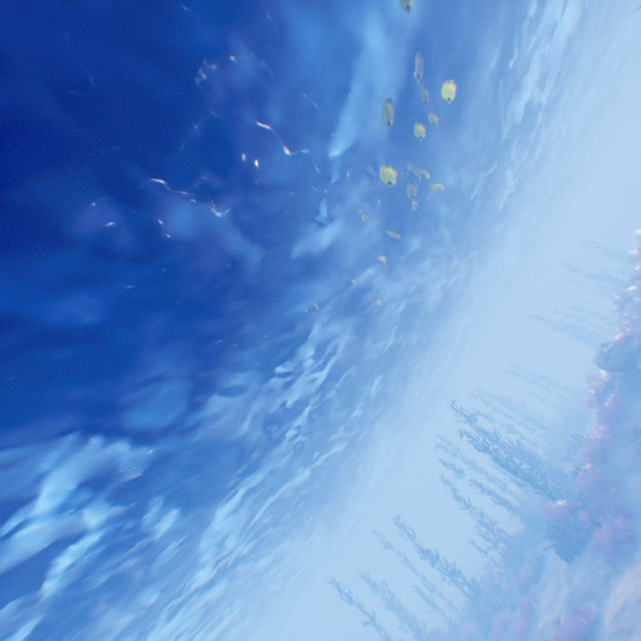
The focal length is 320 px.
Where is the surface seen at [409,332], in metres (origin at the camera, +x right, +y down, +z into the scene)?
(6.14, 0.80, 22.19)

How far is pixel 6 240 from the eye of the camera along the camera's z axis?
4.90 meters

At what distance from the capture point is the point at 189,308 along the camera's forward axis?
796 cm

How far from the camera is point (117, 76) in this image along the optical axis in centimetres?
492

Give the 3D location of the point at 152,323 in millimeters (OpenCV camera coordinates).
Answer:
(-3875, 58, 7402)

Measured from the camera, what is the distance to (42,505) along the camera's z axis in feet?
25.0

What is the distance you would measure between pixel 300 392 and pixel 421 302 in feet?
35.5

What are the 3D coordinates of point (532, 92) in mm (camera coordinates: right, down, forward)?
(11525, -12397, 17438)

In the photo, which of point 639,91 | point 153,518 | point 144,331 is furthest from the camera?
point 639,91

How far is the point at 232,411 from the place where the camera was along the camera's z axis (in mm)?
11430

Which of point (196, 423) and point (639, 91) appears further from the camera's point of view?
point (639, 91)

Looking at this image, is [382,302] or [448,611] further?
[448,611]

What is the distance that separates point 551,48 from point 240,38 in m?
19.1

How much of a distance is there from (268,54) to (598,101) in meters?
40.0

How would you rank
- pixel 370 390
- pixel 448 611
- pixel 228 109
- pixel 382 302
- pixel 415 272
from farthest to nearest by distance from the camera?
1. pixel 448 611
2. pixel 370 390
3. pixel 415 272
4. pixel 382 302
5. pixel 228 109

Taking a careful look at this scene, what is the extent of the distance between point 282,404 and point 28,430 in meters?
8.66

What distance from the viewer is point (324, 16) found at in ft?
22.4

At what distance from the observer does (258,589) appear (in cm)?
2636

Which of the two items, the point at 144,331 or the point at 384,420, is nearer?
the point at 144,331

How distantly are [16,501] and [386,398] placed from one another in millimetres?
22922

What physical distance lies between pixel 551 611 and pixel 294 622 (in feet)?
194

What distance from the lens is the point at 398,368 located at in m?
24.6

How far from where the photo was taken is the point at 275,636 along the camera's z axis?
1844 inches
